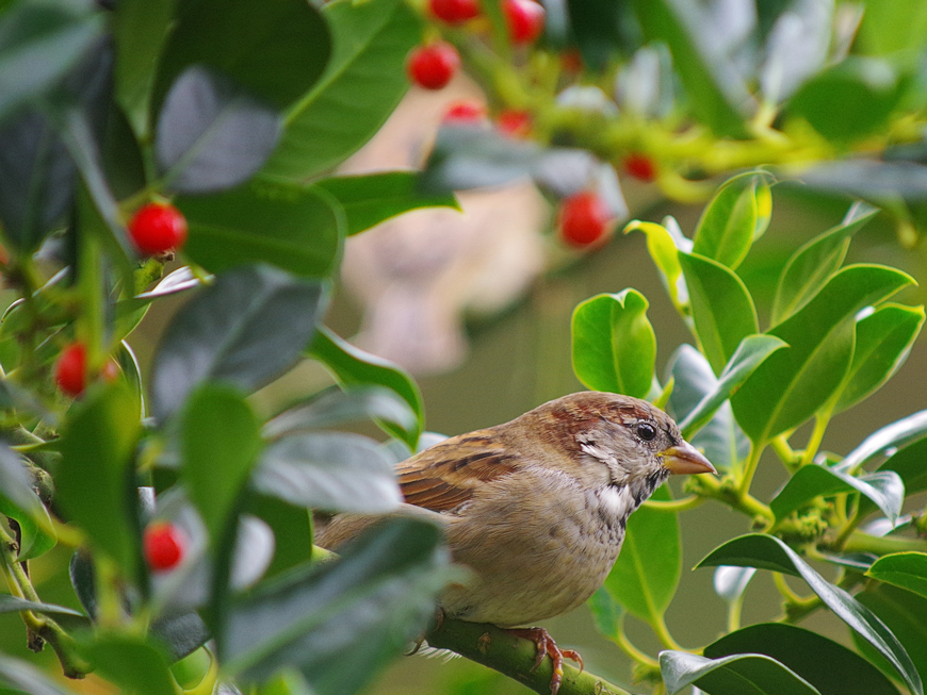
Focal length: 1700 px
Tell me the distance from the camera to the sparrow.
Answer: 473 mm
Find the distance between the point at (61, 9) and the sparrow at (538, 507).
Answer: 238 mm
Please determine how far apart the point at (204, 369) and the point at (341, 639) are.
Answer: 50 mm
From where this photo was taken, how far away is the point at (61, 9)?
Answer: 259 mm
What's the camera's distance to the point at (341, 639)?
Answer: 263 mm
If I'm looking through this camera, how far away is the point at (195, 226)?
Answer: 300 mm
